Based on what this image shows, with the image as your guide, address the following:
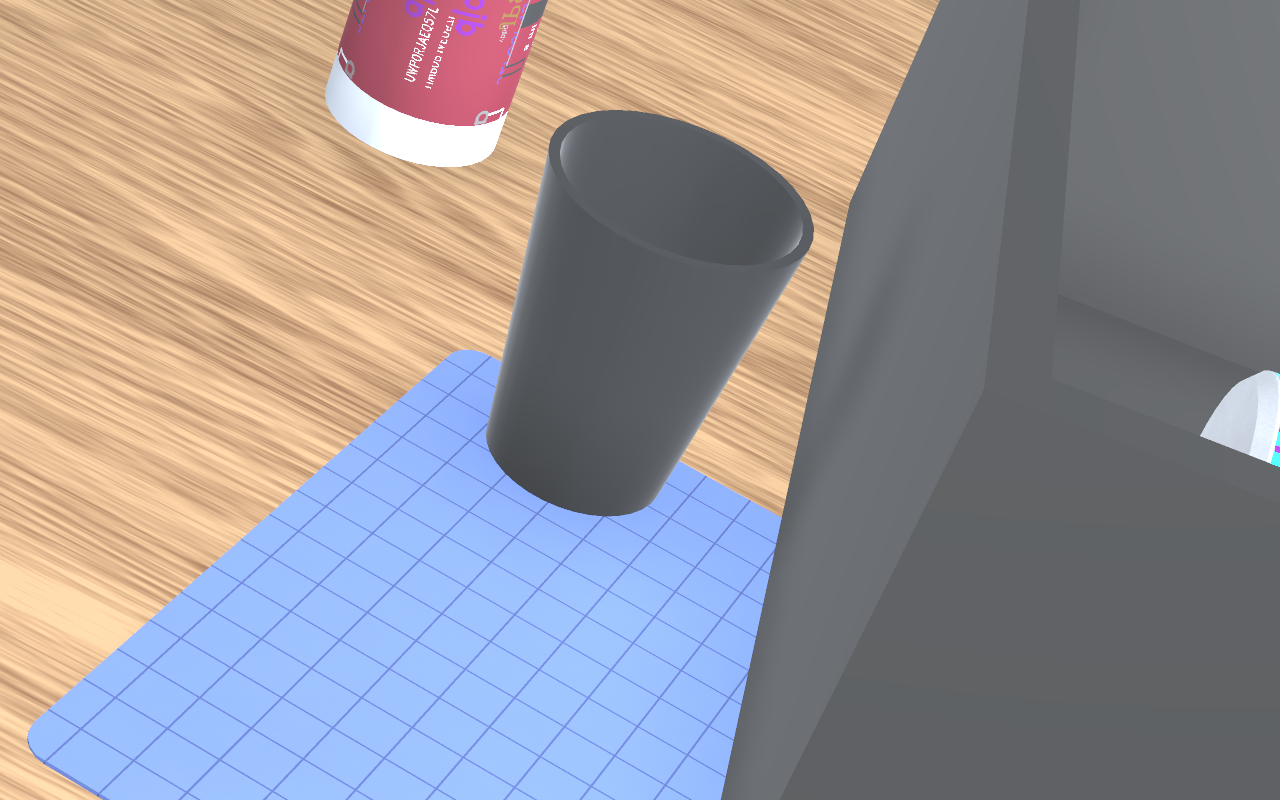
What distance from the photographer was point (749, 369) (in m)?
0.82

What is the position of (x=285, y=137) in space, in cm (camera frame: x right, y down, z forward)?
(-10.6, -7.8, 84.2)

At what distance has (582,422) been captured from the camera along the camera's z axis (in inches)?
28.28

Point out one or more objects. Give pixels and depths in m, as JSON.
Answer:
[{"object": "cup", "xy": [633, 306], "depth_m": 0.692}]

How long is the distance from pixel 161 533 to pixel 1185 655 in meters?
0.26

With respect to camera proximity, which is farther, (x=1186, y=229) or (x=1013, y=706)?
(x=1186, y=229)

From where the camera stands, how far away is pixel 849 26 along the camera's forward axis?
103.7cm

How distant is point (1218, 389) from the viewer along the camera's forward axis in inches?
35.47

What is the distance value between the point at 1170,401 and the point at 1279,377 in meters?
0.12

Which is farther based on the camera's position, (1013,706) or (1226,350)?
(1226,350)

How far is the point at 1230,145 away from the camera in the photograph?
34.65 inches

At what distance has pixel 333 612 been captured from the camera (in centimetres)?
67.3

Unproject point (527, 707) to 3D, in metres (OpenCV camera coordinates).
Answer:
(-0.027, 0.073, 0.669)

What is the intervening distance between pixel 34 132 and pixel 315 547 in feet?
0.59

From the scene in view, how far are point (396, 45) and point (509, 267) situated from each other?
0.246 ft

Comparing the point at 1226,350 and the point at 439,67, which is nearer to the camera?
the point at 439,67

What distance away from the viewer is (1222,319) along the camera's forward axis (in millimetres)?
912

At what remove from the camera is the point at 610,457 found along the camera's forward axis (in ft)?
2.38
